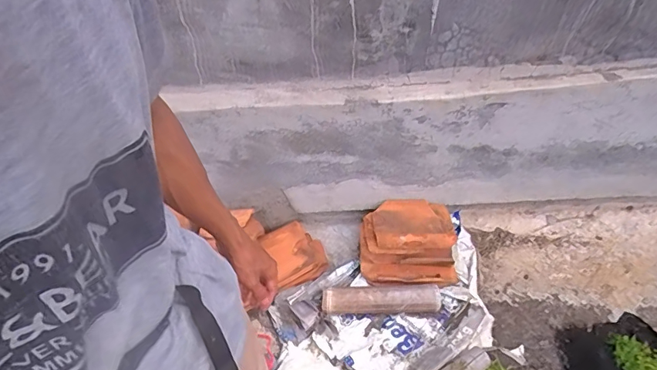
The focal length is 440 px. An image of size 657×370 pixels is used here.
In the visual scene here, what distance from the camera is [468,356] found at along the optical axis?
129.3 centimetres

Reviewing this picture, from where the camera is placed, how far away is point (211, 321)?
470 mm

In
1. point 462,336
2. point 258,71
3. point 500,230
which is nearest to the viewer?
point 258,71

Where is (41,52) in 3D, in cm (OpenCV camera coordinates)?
(-12.6, -5.8, 19.5)

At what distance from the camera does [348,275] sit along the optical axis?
1507mm

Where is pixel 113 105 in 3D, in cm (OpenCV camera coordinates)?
(-11.8, -4.4, 24.4)

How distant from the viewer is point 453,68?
1200 millimetres

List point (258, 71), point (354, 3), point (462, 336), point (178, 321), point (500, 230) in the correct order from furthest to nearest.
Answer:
point (500, 230) > point (462, 336) > point (258, 71) > point (354, 3) > point (178, 321)

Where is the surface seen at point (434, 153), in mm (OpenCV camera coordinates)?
(330, -97, 1379)

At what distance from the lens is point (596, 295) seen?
1469 mm

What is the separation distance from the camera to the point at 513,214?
164.0 centimetres

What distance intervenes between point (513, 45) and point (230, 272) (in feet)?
3.217

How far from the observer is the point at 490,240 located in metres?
1.621

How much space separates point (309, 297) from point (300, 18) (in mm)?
843

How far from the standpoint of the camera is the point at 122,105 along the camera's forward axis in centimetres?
25.1

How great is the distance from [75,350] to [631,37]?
135.8 cm

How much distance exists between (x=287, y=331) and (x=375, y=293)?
0.991ft

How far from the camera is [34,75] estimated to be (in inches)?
7.58

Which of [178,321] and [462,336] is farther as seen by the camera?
[462,336]

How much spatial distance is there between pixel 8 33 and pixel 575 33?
127.6 cm

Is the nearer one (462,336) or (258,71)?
(258,71)

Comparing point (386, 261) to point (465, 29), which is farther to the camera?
point (386, 261)

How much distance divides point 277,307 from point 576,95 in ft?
3.556
